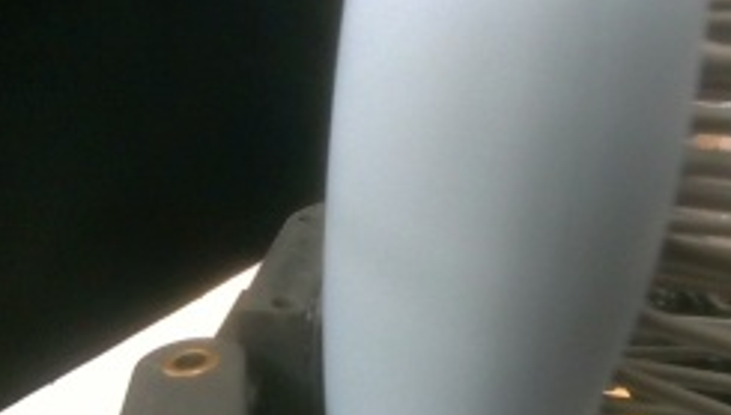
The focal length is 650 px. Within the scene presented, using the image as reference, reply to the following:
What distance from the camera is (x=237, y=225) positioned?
4.890 feet

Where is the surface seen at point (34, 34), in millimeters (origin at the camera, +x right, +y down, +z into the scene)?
(-547, -288, 1124)

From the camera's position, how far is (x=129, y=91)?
1.252 meters

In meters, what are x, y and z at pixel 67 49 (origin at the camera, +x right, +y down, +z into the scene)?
(-0.511, -0.273, 1.163)

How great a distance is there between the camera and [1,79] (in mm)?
1106

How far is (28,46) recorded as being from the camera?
1123 mm

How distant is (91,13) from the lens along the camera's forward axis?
117.8 cm

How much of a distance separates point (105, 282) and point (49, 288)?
10.5 cm

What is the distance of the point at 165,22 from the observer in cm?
127.0

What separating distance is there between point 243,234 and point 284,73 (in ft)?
1.237

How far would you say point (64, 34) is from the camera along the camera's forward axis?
1156 mm

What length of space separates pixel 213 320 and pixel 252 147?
96.9cm

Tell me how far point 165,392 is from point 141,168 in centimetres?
130.2

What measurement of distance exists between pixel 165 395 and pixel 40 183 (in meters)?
1.233

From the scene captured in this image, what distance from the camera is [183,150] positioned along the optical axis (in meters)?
1.356

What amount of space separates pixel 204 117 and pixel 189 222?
0.729 ft

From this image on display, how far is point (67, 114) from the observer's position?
1185 mm

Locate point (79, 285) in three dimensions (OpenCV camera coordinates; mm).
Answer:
(-534, 146, 1268)
